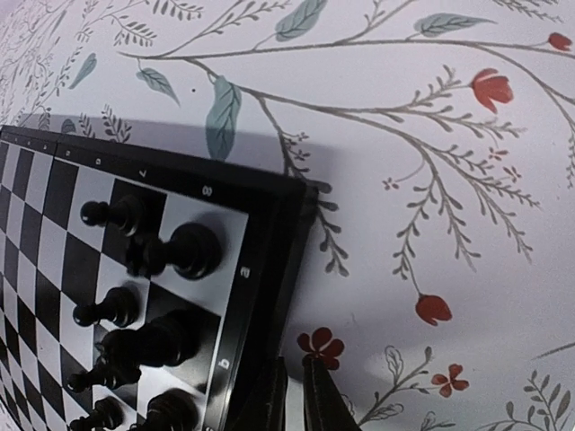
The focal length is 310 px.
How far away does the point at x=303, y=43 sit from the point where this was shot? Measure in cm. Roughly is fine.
Approximately 10 cm
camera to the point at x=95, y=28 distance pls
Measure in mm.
Approximately 157 mm
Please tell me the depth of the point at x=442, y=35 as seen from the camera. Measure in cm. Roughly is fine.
Approximately 9 cm
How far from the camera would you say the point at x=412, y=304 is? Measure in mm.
Approximately 86 mm
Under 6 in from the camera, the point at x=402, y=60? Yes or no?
Yes
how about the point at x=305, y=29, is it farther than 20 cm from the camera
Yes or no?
No
